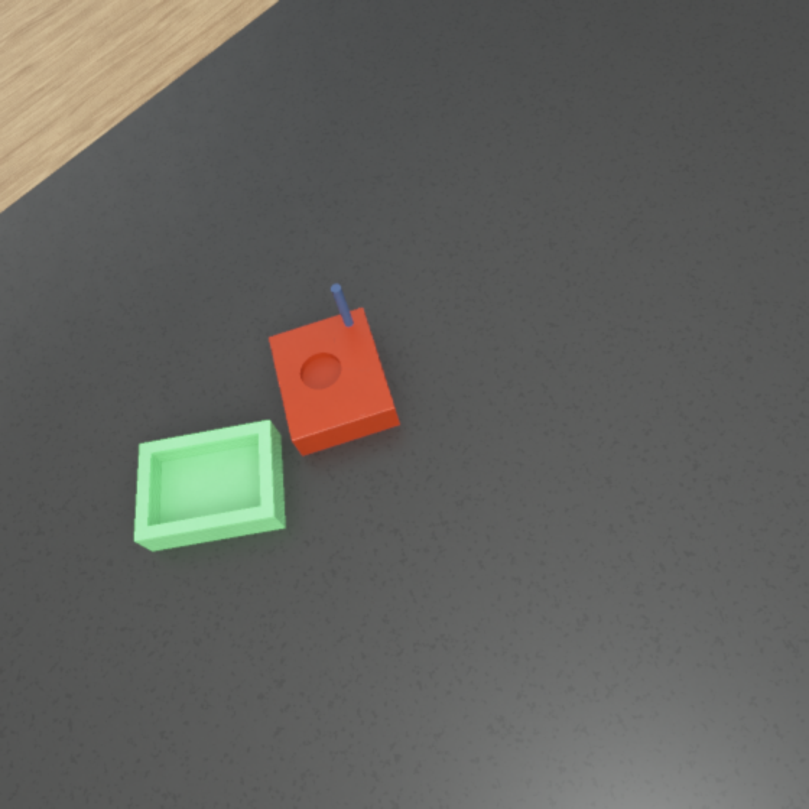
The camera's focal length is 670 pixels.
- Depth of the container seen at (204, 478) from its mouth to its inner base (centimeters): 1.5
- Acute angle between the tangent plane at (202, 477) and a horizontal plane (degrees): 0
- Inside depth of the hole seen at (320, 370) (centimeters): 0.6
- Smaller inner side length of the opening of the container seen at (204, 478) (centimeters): 4.7
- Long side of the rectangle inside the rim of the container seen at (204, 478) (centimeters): 6.9
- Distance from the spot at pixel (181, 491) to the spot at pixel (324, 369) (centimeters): 11.7
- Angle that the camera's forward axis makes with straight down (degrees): 28
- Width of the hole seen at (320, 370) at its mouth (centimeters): 2.7
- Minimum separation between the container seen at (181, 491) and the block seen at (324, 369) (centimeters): 1.1
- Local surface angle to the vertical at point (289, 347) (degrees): 90
